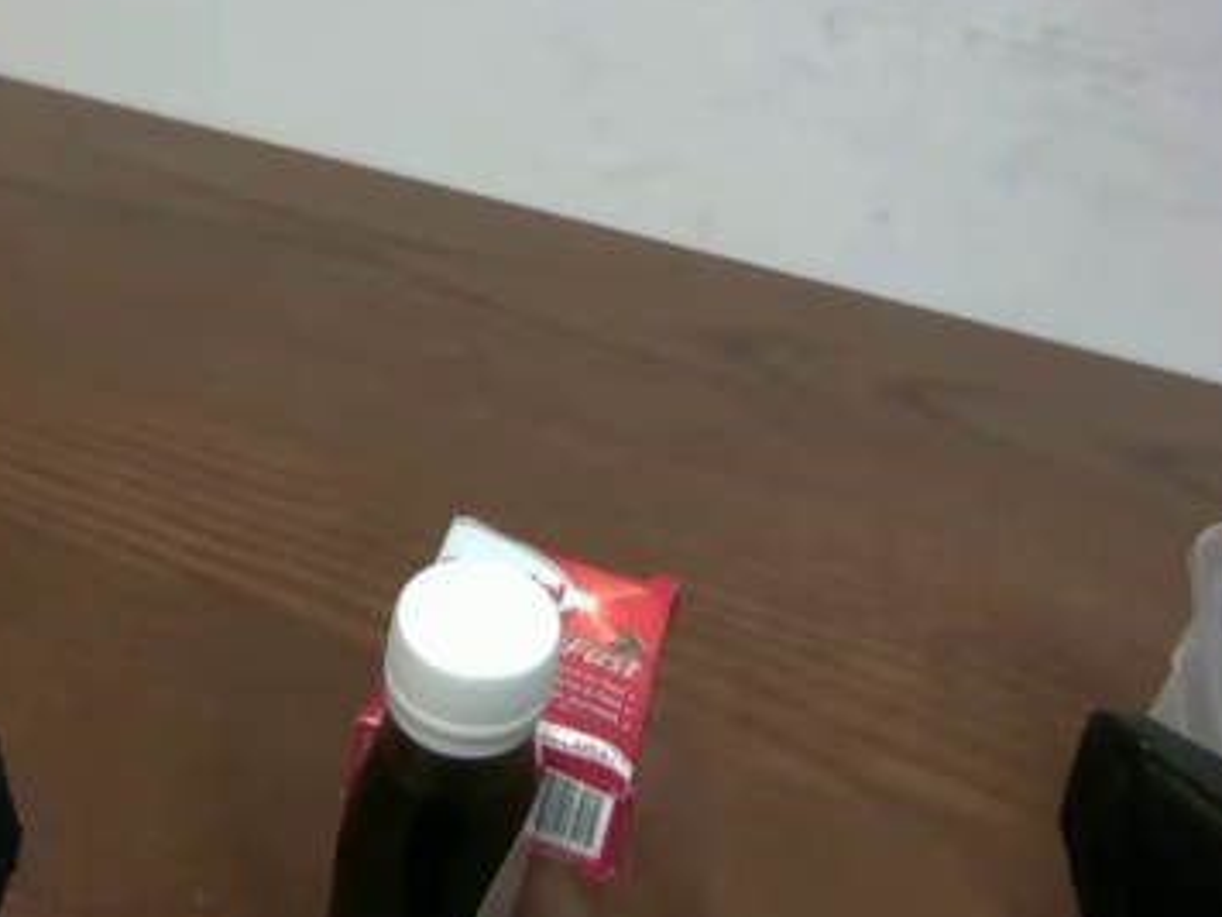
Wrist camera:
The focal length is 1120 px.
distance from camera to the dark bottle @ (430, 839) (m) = 0.20
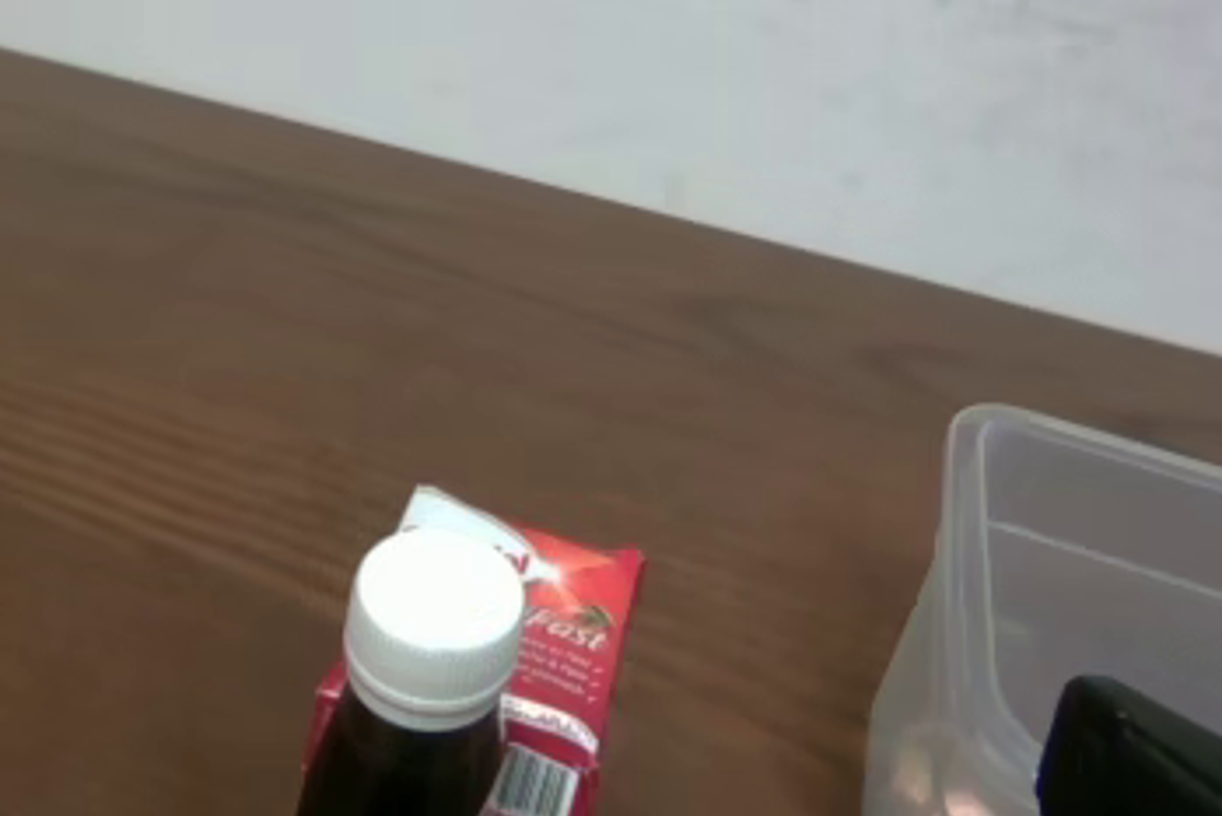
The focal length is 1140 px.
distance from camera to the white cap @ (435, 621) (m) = 0.19
